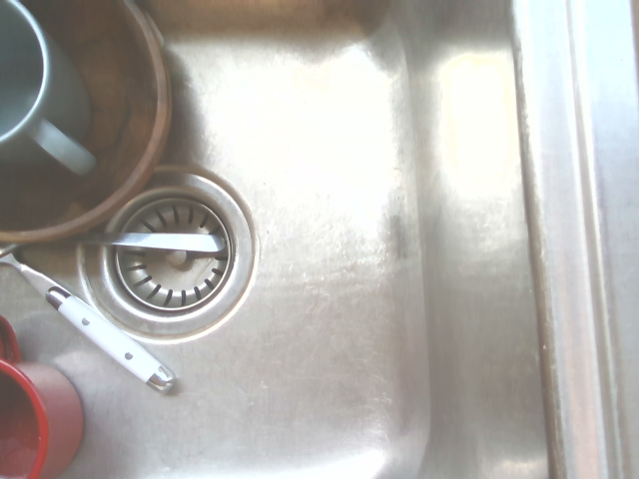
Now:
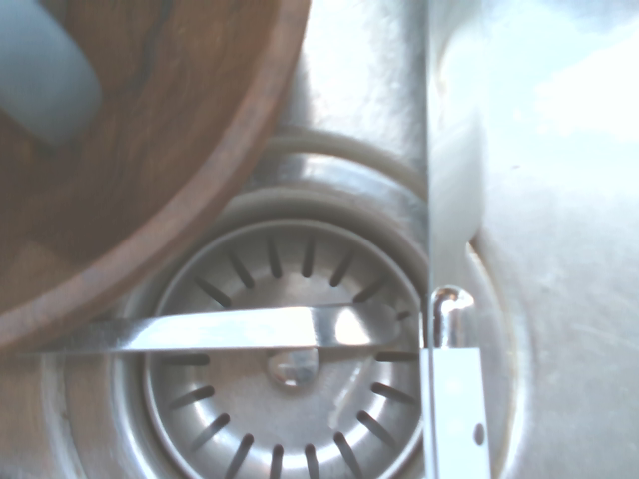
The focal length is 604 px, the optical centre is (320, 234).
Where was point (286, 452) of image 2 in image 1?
[173, 291]
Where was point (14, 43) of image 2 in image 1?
[68, 152]
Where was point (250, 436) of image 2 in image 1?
[159, 285]
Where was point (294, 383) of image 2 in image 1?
[175, 262]
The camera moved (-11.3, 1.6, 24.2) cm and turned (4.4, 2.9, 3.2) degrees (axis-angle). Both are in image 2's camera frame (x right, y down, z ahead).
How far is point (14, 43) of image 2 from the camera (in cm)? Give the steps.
Same point in image 1: (68, 152)
Lens distortion: small
Without the rotation = (68, 152) rotated by (-4.4, -2.9, -3.2) degrees = (30, 213)
Shift in y = 213 - 43 = 170 px
Pixels from centre = 213 - 234 = -21 px
Depth = (focal length * move down - pixels from centre * move ahead) / shift = (604 * 1.6 - (-21) * 24.2) / 170 = (966.4 - (-508.2)) / 170 = 1474.6 / 170 = 8.7 cm
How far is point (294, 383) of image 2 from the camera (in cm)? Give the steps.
Same point in image 1: (175, 262)
Lens distortion: small
Without the rotation = (175, 262) rotated by (-4.4, -2.9, -3.2) degrees = (144, 319)
Shift in x = 144 - 294 = -150 px
Pixels from centre = 144 - 320 = -176 px
Depth = (focal length * move right - pixels from centre * move ahead) / shift = (604 * (-11.3) - (-176) * 24.2) / (-150) = (-6825.2 - (-4259.2)) / (-150) = -2566 / (-150) = 17.1 cm
